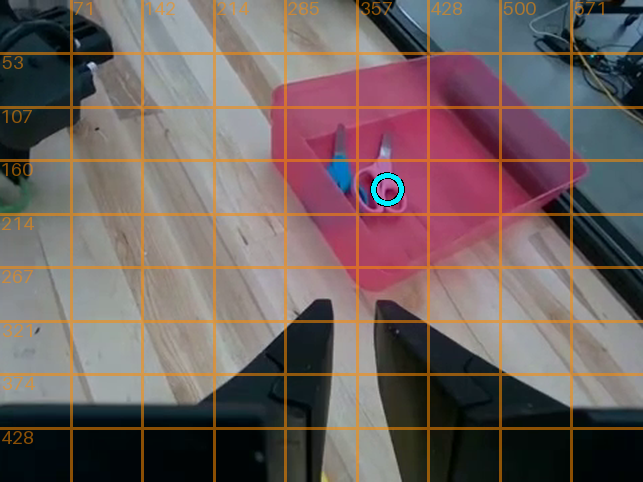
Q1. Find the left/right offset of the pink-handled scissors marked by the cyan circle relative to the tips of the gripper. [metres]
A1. right: 0.059 m

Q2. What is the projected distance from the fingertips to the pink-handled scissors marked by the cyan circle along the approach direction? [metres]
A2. 0.308 m

